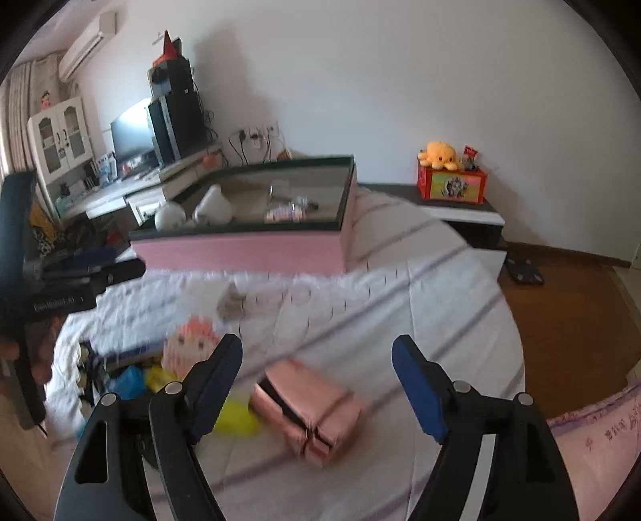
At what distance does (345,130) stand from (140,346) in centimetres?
123.4

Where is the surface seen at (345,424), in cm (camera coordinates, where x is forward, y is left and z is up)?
(9.9, -1.4, -7.0)

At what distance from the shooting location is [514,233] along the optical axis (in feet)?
3.896

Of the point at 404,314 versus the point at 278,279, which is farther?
the point at 278,279

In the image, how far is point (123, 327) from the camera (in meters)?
0.204

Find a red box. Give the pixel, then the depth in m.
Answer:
(453, 182), 0.942 m

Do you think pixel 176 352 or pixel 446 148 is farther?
pixel 446 148

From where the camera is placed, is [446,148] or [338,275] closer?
[338,275]

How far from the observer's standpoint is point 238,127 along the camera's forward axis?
1.143m

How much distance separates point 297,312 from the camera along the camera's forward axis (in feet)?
0.659

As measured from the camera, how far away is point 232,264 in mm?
248

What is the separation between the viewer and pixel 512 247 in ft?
3.992

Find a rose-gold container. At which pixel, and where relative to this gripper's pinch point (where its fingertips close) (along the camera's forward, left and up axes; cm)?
(311, 409), offset (-2.5, 0.3, -2.7)

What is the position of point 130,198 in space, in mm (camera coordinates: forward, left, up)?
(911, 899, 369)

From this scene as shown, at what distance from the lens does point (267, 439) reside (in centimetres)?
12.2

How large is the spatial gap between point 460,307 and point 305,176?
0.325m

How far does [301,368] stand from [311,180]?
345mm

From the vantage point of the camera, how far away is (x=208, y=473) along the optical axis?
0.336ft

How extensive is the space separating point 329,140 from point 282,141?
0.255 meters
